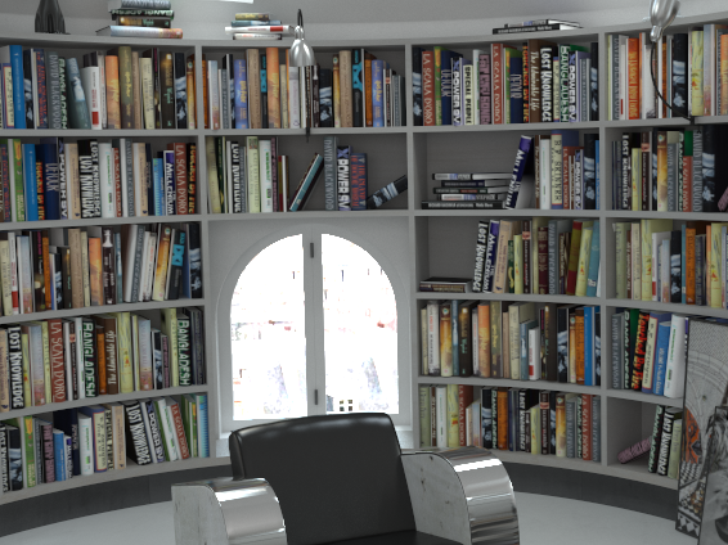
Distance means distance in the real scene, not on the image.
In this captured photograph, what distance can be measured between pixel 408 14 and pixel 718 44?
5.34ft

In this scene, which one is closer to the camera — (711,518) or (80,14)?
(711,518)

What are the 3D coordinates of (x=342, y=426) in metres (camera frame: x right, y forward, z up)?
(-0.06, 3.59, -0.48)

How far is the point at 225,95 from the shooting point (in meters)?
5.17

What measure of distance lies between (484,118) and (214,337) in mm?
1685

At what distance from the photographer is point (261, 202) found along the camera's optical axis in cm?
528

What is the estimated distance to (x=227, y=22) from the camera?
5.45 meters

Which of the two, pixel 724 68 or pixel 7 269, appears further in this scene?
pixel 7 269

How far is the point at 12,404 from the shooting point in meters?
4.87

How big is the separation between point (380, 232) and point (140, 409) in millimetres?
1392

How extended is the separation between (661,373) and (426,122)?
1536mm

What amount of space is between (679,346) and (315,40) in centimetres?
211

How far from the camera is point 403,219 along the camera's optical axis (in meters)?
5.55

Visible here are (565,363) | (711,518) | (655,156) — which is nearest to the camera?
(711,518)

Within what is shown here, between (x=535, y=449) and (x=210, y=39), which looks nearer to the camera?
(x=535, y=449)

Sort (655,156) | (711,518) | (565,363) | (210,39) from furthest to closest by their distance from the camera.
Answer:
(210,39) > (565,363) > (655,156) > (711,518)

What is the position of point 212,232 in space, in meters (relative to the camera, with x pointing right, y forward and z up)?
(-0.72, 5.53, 0.19)

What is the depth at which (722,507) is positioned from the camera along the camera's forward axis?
420 cm

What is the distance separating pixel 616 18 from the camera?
502 cm

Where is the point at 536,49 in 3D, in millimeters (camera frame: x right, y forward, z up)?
(754, 4922, 975)

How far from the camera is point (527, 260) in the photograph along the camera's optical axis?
505 centimetres

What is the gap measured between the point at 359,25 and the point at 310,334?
5.06 feet

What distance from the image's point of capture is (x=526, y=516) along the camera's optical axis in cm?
479
